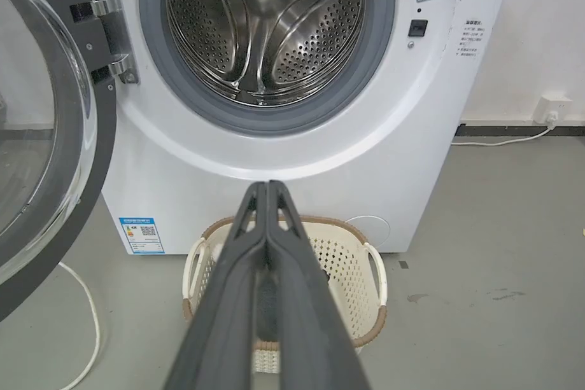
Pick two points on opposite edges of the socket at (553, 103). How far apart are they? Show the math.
True span ≈ 11.4 cm
Edges: (544, 124), (559, 93)
Span in pixels = √((559 − 544)² + (124 − 93)²) = 34 px
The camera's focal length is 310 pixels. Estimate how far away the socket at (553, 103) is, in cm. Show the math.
Distance = focal length × true span ÷ span in pixels = 310 × 11.4 ÷ 34 = 103.9 cm
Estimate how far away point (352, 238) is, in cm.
56.3
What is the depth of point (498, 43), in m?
0.920
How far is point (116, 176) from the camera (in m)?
0.539
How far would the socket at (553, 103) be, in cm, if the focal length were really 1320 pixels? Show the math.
Distance = focal length × true span ÷ span in pixels = 1320 × 11.4 ÷ 34 = 442.6 cm
